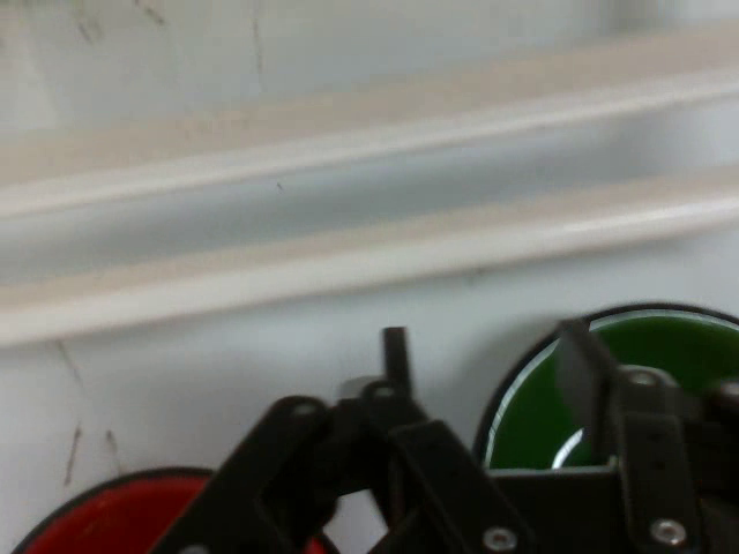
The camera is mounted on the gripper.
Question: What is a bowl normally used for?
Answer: A bowl is normally used for holding or serving food.

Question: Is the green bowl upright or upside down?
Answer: Upright

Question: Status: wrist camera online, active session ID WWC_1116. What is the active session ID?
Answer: The active session ID is WWC_1116.

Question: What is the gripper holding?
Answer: Nothing

Question: From the camera's point of view, is the point at x=590, y=296 more than 80 centimeters away?
Answer: Nope

Question: What's the z-distance of the green bowl @ x=680, y=352 from the camera? Tell me briefly.
Answer: That's 28.6 centimeters.

Question: What's the z-distance of the point at x=86, y=39 from the camera? Tell me briefly.
Answer: Roughly 36.4 centimeters from the viewpoint.

